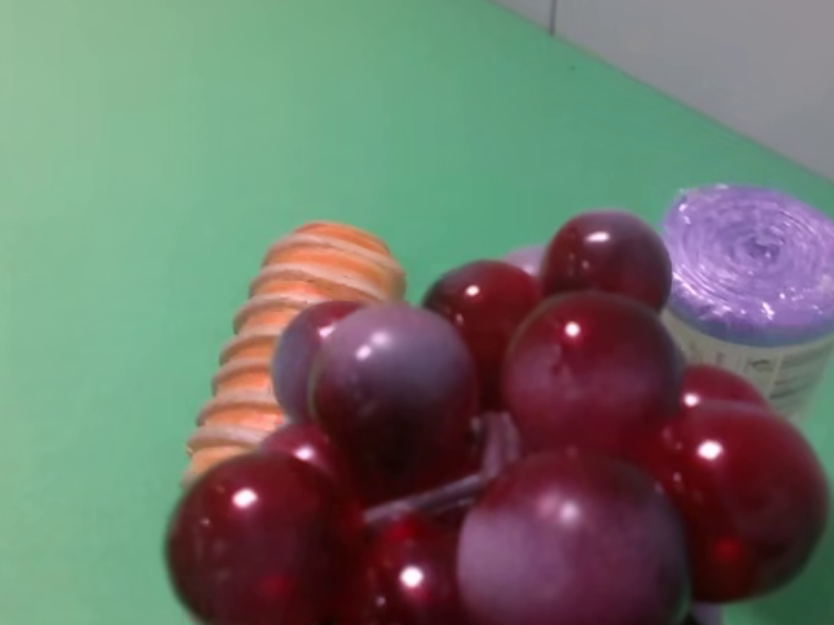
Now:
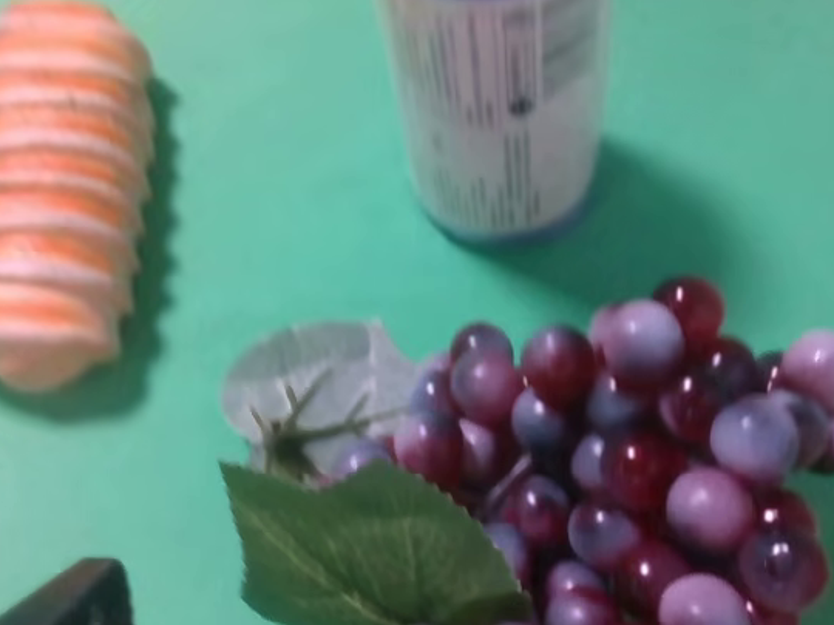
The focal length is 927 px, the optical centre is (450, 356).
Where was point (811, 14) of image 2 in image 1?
out of view
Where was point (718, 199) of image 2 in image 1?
out of view
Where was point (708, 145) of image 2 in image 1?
out of view
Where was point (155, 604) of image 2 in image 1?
out of view
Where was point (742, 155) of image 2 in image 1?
out of view
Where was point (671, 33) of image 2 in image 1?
out of view
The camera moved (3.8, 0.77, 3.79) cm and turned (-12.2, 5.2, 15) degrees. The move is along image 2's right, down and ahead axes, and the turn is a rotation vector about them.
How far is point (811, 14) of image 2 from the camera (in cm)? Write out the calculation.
Match in image 1: out of view, so can't triangulate
Depth ≈ 35.9 cm
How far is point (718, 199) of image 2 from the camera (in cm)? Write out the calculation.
Match in image 1: out of view, so can't triangulate
Depth ≈ 32.0 cm
